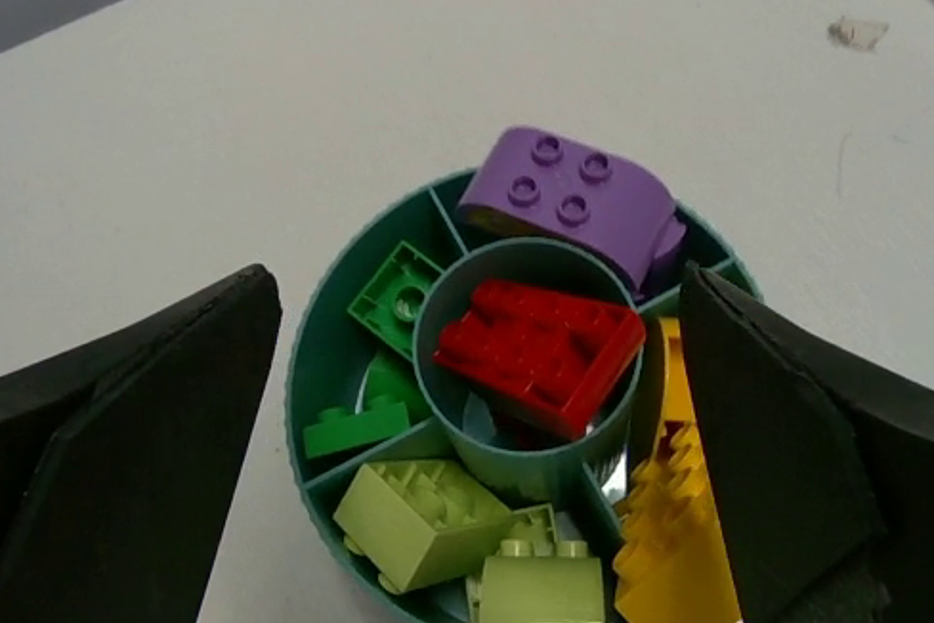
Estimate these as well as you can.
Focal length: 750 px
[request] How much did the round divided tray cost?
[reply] The photo can't tell me what the tray cost.
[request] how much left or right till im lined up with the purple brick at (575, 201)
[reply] right: 2.5 centimeters
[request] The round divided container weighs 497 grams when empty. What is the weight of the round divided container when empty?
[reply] The round divided container weighs 497 grams when empty.
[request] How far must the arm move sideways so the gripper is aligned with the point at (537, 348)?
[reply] right: 1.4 centimeters
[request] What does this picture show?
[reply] A round teal tray with compartments holding toy bricks sorted by colour sits on a pale surface, between two dark gripper fingers.
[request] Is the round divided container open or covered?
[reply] Open, with no lid
